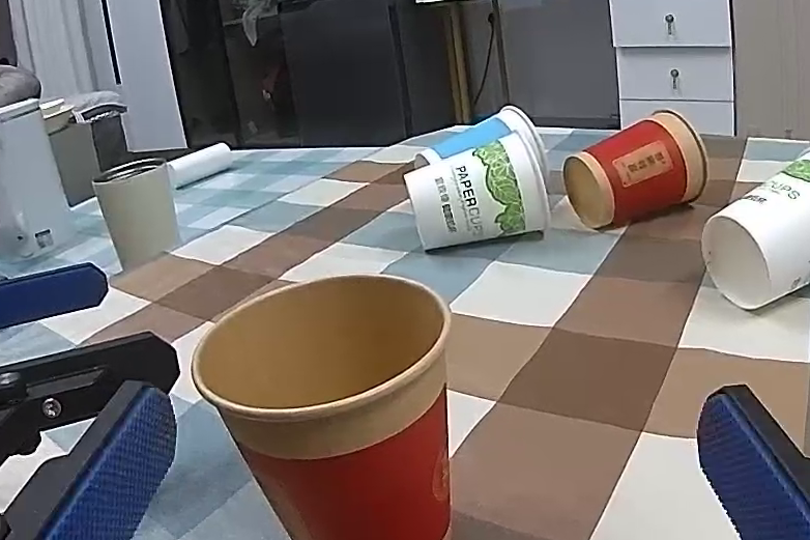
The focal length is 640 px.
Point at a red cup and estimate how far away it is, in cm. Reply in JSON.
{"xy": [652, 167], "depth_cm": 41.0}
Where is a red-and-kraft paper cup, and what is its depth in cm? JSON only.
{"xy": [323, 377], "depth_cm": 20.7}
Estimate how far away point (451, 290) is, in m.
0.374
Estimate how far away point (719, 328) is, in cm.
29.2
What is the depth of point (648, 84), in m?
1.727
